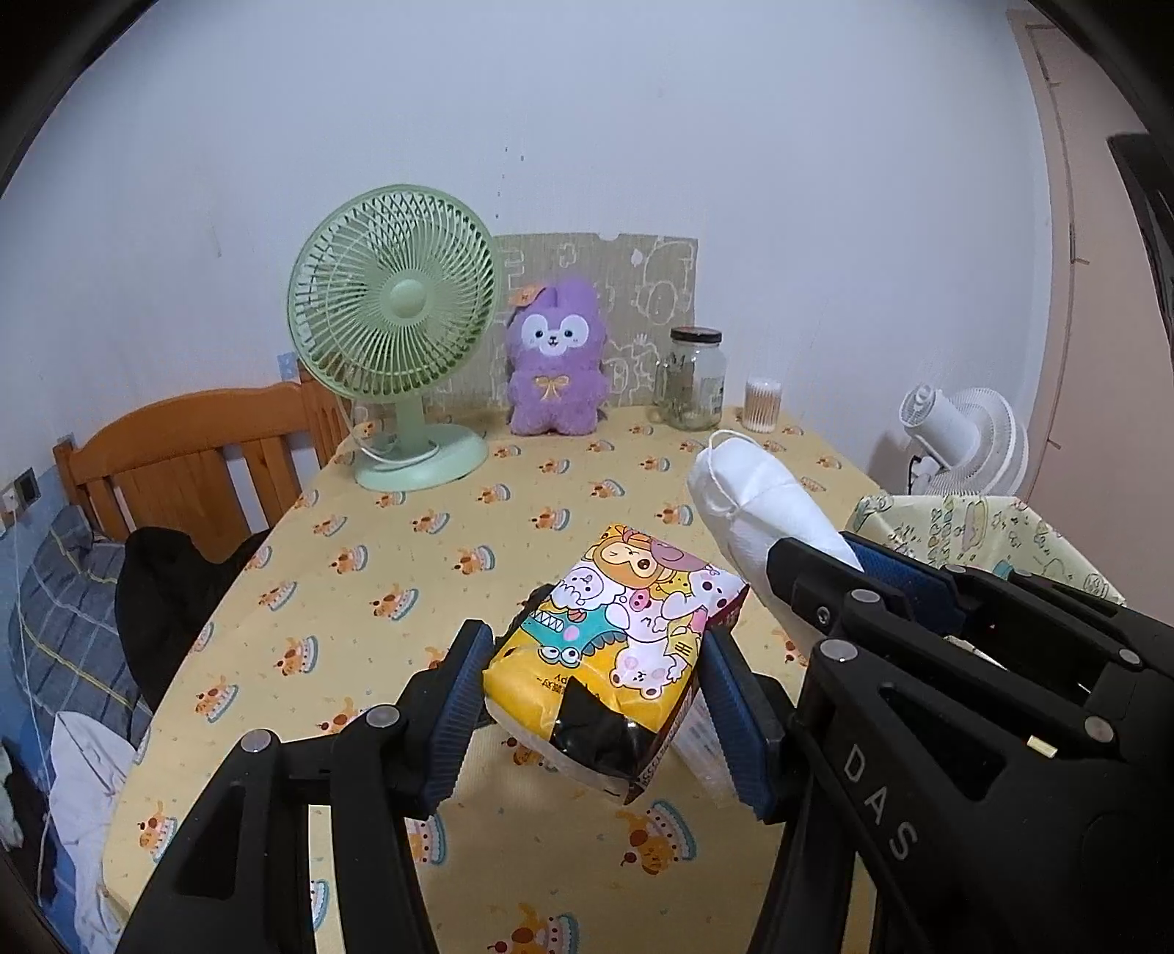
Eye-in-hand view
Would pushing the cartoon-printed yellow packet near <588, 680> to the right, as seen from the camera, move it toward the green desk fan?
no
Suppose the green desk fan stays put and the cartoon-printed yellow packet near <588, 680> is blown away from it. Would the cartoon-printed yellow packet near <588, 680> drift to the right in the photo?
yes
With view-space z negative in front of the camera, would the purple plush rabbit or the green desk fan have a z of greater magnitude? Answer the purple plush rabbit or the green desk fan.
the purple plush rabbit
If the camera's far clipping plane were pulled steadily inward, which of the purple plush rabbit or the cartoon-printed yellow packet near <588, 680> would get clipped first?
the purple plush rabbit
